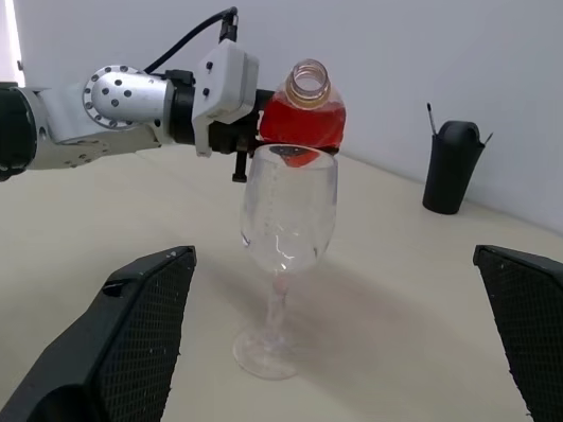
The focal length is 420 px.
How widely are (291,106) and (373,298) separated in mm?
233

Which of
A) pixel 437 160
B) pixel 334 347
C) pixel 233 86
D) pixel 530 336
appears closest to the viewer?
pixel 530 336

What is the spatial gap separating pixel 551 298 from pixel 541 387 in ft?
0.056

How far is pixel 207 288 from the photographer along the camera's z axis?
1.397 ft

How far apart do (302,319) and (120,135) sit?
0.229 meters

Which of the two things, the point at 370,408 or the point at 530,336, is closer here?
the point at 530,336

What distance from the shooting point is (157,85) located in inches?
12.97

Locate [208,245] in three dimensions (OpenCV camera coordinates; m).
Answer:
(-0.087, 0.041, 0.503)

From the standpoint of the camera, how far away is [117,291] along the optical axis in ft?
0.243

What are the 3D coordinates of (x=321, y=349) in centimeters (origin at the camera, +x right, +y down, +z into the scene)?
(3.6, 12.1, 36.5)

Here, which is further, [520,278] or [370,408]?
[370,408]

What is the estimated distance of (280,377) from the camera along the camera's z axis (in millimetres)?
332

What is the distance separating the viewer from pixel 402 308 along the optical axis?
43.1 cm

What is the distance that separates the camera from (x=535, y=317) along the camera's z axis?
0.077 meters

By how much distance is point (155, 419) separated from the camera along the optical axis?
76 millimetres

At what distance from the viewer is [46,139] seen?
32.4 cm

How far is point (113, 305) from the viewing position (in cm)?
7.0

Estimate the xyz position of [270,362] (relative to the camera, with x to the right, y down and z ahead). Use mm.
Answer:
(-9, 126, 347)

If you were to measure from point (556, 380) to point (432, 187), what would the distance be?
24.73 inches

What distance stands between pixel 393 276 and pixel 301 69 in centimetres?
27.9

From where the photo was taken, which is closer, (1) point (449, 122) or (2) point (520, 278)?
(2) point (520, 278)

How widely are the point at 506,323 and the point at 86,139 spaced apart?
0.323 m

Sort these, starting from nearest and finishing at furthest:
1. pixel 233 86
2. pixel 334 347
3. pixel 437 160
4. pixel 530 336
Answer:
pixel 530 336, pixel 233 86, pixel 334 347, pixel 437 160
